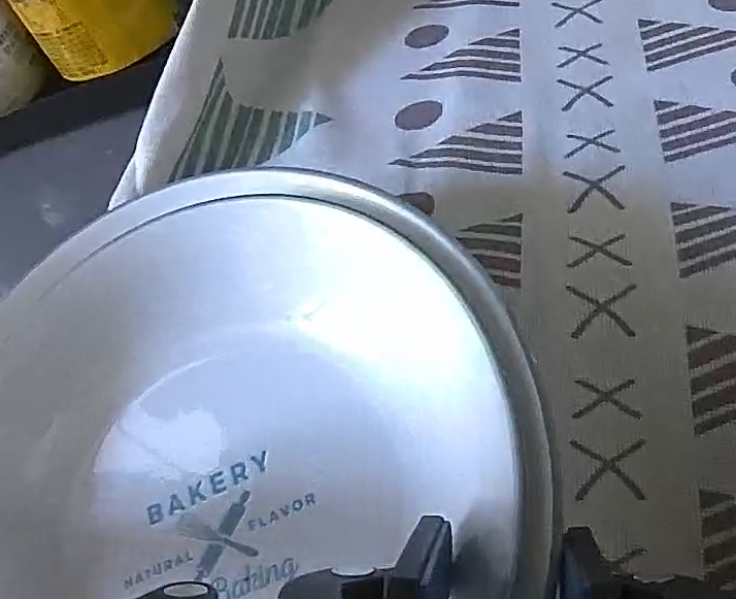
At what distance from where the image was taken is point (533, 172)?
25.1 centimetres

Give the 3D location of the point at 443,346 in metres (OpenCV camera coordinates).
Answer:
(0.016, 0.010, 0.165)

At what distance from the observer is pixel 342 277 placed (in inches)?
7.36

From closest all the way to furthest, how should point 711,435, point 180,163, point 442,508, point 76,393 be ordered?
point 442,508 → point 711,435 → point 76,393 → point 180,163

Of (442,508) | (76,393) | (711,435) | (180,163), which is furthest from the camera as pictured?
(180,163)

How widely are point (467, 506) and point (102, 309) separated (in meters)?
0.12

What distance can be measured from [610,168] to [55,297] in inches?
7.02

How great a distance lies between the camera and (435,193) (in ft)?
0.85

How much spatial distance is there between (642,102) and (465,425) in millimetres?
156

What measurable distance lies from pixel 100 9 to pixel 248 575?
251mm

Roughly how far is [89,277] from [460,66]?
0.16 meters

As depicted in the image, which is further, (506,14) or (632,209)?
(506,14)

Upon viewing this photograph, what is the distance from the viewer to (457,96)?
283 mm

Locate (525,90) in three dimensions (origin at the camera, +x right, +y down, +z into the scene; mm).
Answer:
(56, -78, 273)

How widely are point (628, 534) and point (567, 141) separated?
13.6 centimetres

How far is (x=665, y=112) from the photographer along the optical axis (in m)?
0.25

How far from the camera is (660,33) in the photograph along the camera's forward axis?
269 millimetres

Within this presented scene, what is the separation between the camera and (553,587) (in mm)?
129

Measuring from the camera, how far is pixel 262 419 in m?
0.19

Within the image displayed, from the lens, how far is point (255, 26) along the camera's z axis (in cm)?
32.5

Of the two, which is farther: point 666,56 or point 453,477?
point 666,56

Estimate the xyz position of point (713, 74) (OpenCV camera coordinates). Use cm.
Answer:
(12.2, -8.4, 25.0)

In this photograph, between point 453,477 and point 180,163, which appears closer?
point 453,477
